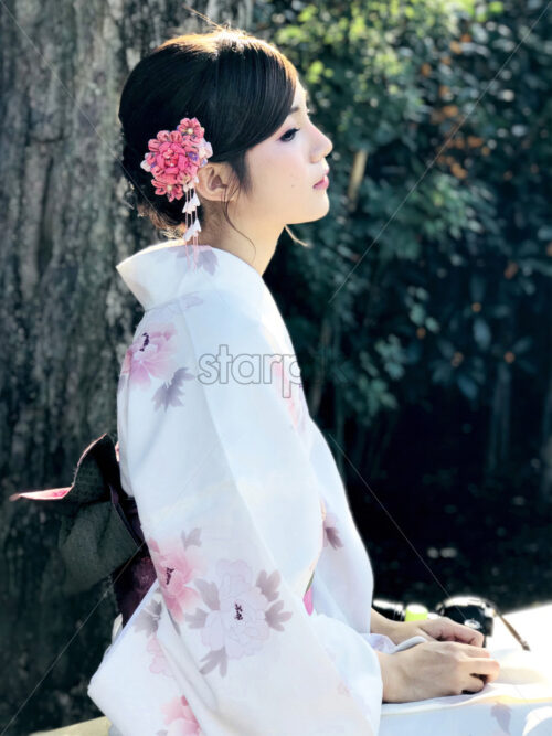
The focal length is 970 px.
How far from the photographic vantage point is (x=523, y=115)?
4379 mm

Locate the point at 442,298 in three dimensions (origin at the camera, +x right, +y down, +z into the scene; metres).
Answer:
(0.76, -0.32, 4.46)

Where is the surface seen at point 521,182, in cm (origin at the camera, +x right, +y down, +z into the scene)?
(112, -84, 440)

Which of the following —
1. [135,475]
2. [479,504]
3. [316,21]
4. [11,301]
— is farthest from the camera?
[479,504]

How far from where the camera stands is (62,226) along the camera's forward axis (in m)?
2.23

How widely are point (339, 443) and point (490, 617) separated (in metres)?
2.30

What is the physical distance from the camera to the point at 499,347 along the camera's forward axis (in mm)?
4543

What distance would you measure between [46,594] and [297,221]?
3.77 ft

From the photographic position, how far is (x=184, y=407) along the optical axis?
139 cm

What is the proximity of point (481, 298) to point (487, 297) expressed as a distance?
0.09 metres

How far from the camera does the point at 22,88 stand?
2.18 metres

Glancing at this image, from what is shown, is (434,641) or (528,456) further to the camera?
(528,456)

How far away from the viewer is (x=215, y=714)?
1.36m

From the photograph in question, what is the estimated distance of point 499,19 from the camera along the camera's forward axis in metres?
4.40

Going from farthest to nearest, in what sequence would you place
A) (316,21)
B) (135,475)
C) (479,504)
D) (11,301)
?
(479,504), (316,21), (11,301), (135,475)

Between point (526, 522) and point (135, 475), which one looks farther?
point (526, 522)

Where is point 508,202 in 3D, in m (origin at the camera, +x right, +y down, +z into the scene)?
(1.08, -0.77, 4.49)

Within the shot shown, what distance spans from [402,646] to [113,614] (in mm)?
986

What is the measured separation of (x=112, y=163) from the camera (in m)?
2.24

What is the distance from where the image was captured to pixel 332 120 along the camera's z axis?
367 cm

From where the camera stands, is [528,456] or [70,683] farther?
[528,456]

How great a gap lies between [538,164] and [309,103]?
4.59ft

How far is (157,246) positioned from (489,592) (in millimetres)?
2471
